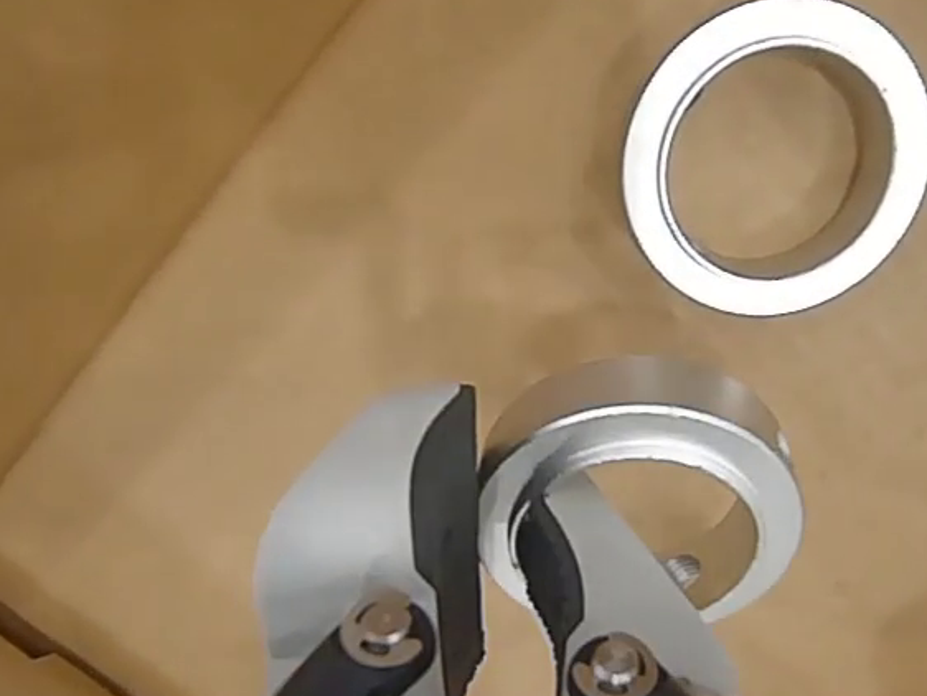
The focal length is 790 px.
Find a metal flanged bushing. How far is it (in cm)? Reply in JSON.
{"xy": [817, 27], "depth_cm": 11.6}
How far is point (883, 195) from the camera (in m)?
0.127
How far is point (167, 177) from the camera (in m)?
0.134
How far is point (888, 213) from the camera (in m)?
0.127
